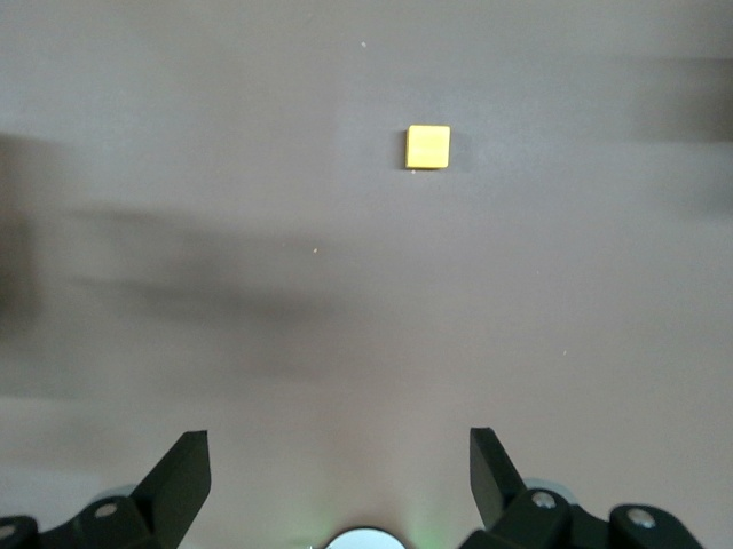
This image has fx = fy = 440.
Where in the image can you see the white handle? I can't find the white handle in this picture.
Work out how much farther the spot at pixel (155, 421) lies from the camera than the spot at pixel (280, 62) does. The spot at pixel (155, 421) sits 4.7 inches further back.
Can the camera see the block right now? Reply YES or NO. YES.
